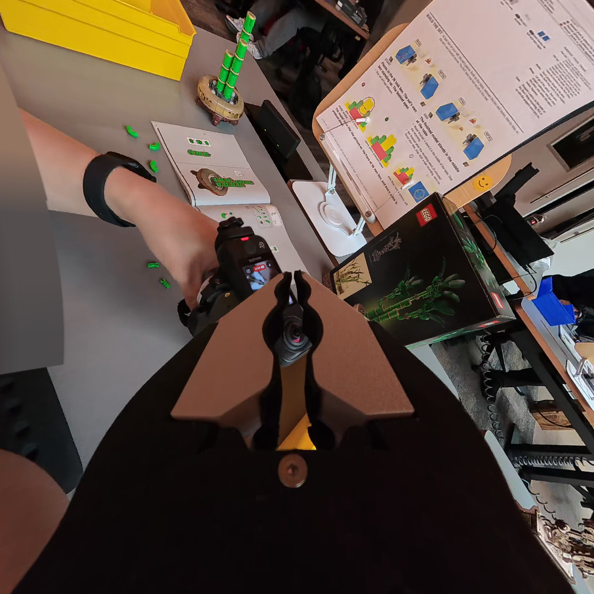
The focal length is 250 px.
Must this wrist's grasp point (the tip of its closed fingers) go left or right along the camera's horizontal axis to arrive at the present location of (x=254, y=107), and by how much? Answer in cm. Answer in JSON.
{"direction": "left", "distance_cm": 11.3}

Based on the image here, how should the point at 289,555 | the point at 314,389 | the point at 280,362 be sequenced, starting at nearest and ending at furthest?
the point at 289,555 < the point at 314,389 < the point at 280,362

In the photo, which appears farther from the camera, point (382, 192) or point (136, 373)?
point (382, 192)

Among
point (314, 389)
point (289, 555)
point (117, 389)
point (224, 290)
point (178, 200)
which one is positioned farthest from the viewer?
point (117, 389)

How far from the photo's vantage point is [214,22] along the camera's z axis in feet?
7.224

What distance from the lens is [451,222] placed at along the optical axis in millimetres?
333

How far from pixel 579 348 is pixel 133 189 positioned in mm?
2044

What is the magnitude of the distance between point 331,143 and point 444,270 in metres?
0.351

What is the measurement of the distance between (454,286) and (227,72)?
0.592 metres

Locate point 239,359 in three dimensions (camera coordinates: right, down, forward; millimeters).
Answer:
(-18, 20, 80)

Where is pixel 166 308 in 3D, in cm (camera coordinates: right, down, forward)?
(-18.2, 1.6, 34.7)

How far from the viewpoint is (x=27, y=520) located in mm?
204

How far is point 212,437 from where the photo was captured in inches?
2.38

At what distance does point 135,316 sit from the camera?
322 millimetres

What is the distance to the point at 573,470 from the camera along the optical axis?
5.410 ft

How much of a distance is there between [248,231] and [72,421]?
10.39 inches

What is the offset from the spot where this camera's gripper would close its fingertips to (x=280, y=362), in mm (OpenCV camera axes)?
(-11, 64, 39)

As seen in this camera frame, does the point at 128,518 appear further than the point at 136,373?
No

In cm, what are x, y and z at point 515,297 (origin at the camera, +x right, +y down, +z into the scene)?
(123.4, 0.1, 140.7)

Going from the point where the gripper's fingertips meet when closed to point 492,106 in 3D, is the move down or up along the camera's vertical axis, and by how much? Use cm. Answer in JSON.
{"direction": "up", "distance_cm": 28.3}

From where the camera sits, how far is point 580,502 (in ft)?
6.744

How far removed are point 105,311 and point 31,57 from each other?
1.452 feet

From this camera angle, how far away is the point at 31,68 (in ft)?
1.263

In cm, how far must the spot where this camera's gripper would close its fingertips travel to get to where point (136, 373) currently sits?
26.1

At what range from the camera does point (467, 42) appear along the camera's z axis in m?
0.398

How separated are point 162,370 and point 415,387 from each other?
0.247 feet

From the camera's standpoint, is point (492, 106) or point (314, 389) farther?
point (492, 106)
